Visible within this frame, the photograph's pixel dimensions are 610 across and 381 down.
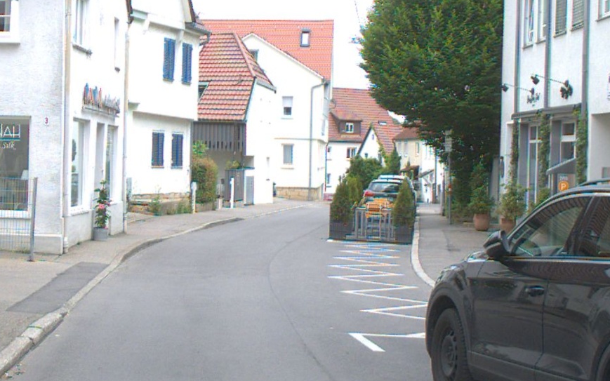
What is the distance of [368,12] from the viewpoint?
38573 mm

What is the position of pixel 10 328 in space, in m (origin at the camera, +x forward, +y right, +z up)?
(10.67, -2.82, -1.27)

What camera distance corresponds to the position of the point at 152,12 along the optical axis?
35.6 meters

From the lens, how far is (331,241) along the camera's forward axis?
27.0m

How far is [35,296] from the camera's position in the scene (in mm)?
13797

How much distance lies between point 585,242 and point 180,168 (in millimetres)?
33093

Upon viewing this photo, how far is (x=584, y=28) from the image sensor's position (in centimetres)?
2655

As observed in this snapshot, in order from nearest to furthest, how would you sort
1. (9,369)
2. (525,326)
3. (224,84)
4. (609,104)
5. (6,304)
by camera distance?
1. (525,326)
2. (9,369)
3. (6,304)
4. (609,104)
5. (224,84)

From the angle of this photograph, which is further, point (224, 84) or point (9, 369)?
point (224, 84)

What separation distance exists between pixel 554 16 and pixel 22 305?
19530 millimetres

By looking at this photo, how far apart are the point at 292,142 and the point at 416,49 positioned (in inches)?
1522

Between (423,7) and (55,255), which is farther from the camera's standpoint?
(423,7)

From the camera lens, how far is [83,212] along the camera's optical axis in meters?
21.1

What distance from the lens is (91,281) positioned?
52.9ft

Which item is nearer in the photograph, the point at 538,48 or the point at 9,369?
the point at 9,369

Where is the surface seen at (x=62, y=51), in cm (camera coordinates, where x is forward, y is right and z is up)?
(1950, -423, 232)

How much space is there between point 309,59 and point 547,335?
238 feet

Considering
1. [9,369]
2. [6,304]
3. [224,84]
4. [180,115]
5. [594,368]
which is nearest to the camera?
[594,368]

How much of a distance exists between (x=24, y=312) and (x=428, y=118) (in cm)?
2680

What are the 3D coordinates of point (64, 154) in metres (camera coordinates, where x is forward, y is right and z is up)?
(19.56, -4.22, 0.59)

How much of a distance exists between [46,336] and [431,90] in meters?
25.3

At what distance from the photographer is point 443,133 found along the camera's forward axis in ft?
125

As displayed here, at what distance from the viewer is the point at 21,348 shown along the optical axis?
9.63m
